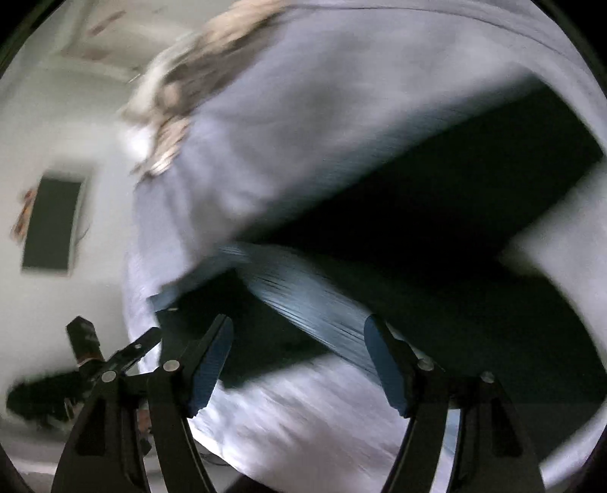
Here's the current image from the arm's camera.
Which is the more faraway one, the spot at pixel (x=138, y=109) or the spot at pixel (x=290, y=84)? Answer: The spot at pixel (x=138, y=109)
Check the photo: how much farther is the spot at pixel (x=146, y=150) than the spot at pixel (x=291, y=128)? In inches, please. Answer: Approximately 12 inches
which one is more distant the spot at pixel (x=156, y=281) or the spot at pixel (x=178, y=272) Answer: The spot at pixel (x=156, y=281)
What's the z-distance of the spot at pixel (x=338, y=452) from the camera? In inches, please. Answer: Approximately 6 inches
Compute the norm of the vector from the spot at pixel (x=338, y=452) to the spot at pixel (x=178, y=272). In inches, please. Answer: Approximately 15 inches
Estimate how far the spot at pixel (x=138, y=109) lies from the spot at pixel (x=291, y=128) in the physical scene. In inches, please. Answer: Approximately 25 inches
